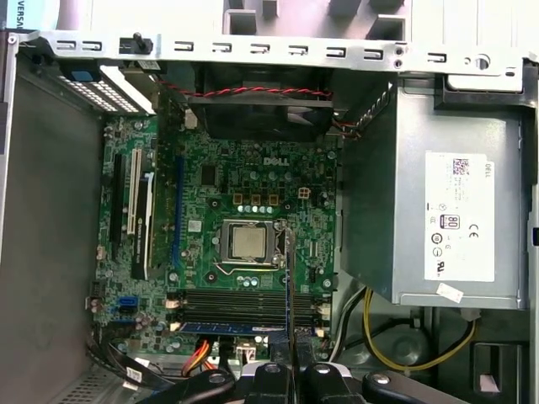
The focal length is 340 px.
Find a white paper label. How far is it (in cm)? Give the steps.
Pixel: (459, 180)
Opposite edges: (459, 154), (459, 280)
Size in pixels = 280 − 154 = 126 px
Actual size ≈ 7.7 cm
Distance = focal length × actual size / size in pixels = 340 × 7.7 / 126 = 20.8 cm
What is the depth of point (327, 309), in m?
0.322
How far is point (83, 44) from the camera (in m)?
0.191
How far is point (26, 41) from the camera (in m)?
0.202
